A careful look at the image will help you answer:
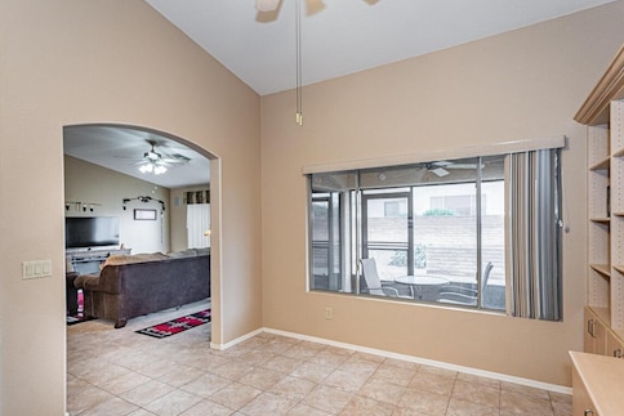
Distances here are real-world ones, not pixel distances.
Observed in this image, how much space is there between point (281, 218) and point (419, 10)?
259 cm

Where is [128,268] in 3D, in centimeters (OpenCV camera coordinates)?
(-262, 87, 458)

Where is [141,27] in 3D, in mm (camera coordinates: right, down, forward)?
(-1556, -1631, 3053)

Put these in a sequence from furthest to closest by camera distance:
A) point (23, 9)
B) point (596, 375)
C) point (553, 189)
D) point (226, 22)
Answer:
point (226, 22) → point (553, 189) → point (23, 9) → point (596, 375)

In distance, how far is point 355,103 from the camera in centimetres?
376

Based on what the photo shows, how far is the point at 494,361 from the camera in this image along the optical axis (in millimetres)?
2938

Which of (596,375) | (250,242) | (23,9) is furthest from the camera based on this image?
(250,242)

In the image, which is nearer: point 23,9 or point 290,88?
point 23,9

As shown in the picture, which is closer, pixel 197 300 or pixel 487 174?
pixel 487 174

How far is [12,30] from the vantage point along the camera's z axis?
2153 mm

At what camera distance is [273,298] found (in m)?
4.24

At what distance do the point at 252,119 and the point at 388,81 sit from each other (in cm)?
176

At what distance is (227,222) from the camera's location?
3809 mm

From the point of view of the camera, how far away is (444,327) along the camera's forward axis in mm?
3170

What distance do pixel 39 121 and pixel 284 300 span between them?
9.90ft

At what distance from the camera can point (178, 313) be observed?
5217 mm

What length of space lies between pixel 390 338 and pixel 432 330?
462 millimetres

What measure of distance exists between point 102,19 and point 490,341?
432cm

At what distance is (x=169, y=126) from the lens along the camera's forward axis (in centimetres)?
323

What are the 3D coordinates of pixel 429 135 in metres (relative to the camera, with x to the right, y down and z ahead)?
(1.16, -0.70, 3.32)

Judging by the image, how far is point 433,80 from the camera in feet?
10.9

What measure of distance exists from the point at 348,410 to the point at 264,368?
1.04 meters
